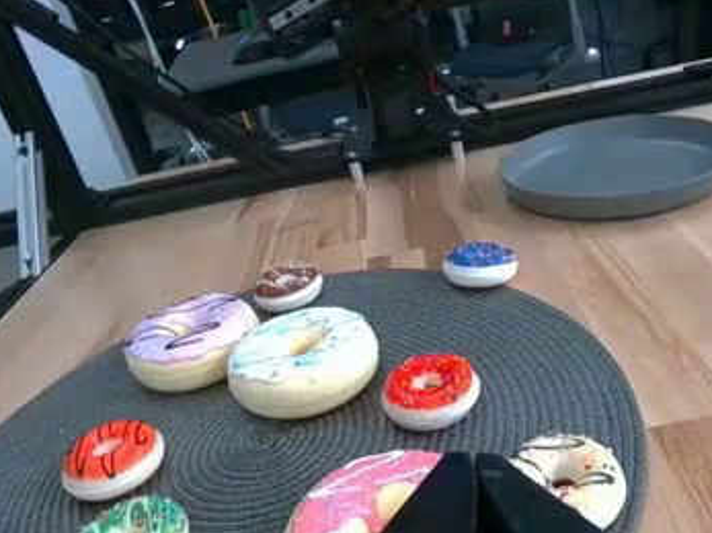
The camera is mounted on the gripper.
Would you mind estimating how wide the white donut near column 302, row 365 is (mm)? 80 millimeters.
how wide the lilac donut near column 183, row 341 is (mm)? 80 millimeters.
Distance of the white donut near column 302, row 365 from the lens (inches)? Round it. 14 inches.
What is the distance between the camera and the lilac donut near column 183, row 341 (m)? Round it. 0.39 meters.
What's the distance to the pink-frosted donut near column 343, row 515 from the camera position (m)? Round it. 0.25 meters.
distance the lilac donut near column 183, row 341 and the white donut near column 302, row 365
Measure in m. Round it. 0.09 meters.
